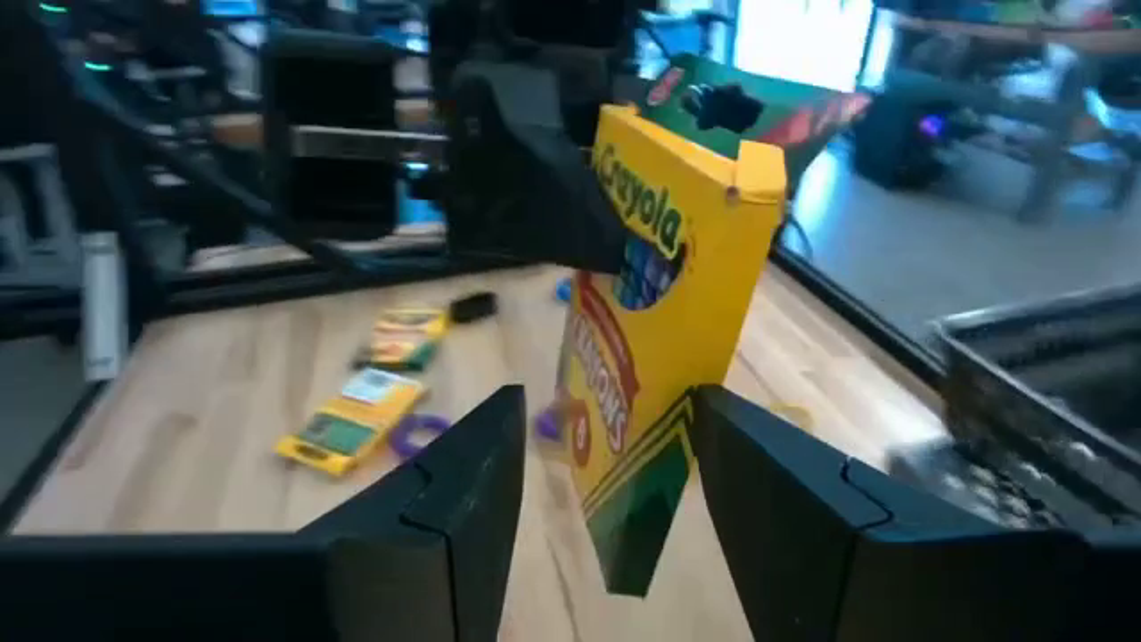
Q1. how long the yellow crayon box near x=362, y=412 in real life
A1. Approximately 11 centimeters.

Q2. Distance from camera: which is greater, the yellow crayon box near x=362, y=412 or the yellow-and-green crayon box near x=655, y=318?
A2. The yellow crayon box is further.

